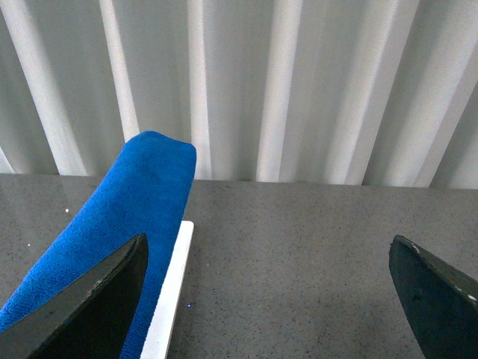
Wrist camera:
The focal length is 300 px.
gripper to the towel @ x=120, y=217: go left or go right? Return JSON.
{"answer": "left"}
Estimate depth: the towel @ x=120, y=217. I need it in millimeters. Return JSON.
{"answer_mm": 299}
